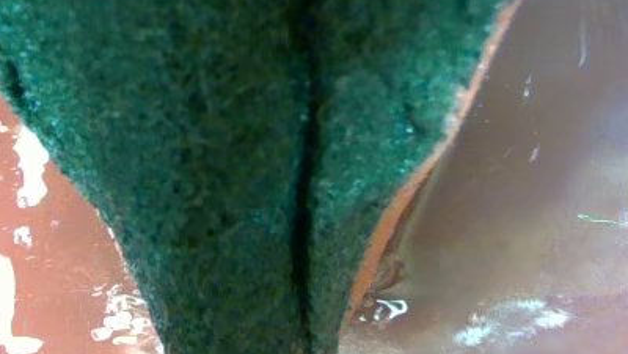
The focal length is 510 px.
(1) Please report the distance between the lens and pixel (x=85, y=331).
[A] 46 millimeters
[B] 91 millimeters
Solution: B
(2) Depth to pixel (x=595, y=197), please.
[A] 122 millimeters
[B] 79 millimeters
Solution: B
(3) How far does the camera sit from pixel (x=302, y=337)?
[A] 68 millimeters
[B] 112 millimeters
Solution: A
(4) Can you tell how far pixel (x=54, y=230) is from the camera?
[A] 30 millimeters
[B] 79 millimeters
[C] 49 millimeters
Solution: B
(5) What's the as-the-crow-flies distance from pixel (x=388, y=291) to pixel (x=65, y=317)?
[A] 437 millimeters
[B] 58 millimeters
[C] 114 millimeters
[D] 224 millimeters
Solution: B
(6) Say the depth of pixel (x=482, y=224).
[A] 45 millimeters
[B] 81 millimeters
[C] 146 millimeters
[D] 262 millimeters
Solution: B
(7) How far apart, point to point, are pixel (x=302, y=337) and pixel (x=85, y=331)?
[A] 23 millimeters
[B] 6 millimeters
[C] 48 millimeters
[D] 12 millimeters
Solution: C
